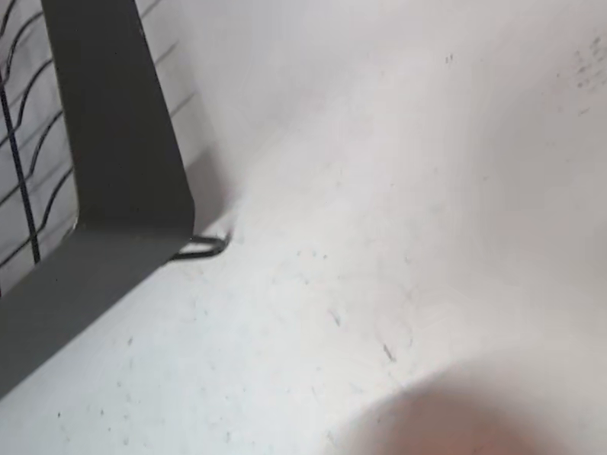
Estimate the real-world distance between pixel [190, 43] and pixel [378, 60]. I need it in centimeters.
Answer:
13.4
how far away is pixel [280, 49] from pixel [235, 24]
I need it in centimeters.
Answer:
3.9
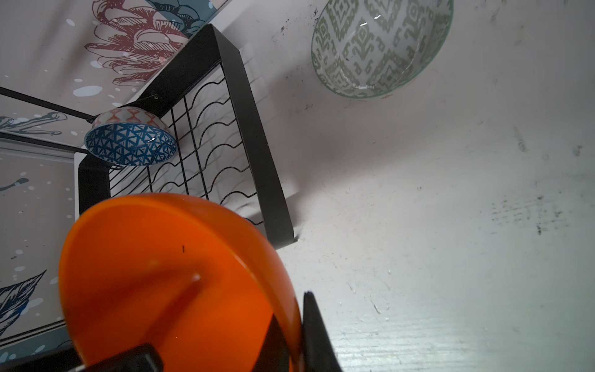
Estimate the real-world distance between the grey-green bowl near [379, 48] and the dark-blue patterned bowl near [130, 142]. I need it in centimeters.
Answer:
39.5
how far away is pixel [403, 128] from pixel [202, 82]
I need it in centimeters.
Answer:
30.8
